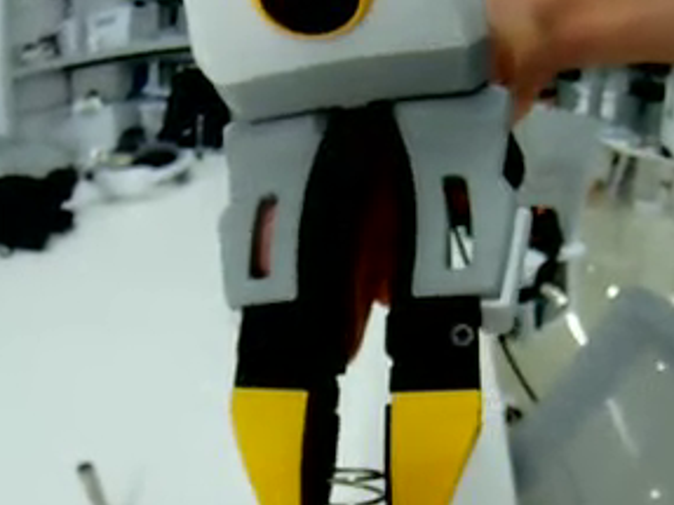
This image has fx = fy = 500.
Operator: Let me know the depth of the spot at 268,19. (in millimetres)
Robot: 107 mm
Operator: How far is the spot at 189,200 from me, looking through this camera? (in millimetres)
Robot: 1073 mm
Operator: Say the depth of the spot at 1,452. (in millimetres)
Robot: 317 mm
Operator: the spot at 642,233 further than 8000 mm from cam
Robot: No
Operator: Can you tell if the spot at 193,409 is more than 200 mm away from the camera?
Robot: Yes
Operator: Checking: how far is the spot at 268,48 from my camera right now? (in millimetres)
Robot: 116 mm
